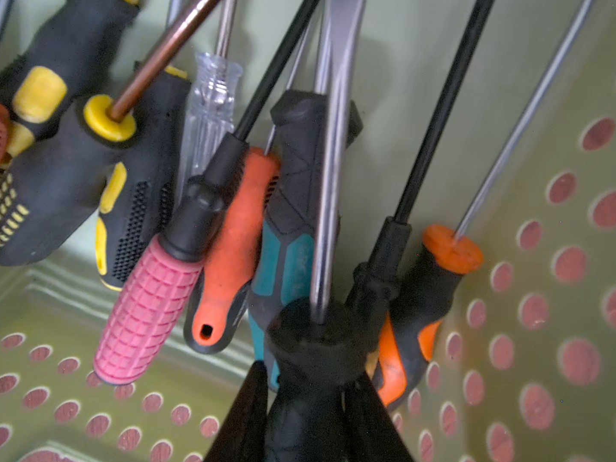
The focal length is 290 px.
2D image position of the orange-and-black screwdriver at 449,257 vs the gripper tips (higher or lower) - Higher
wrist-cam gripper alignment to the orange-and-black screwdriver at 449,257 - Right 1.9in; up 1.1in
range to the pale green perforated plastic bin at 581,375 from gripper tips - 2.7in
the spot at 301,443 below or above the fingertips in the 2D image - Below
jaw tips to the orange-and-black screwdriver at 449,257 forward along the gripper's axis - 0.9in
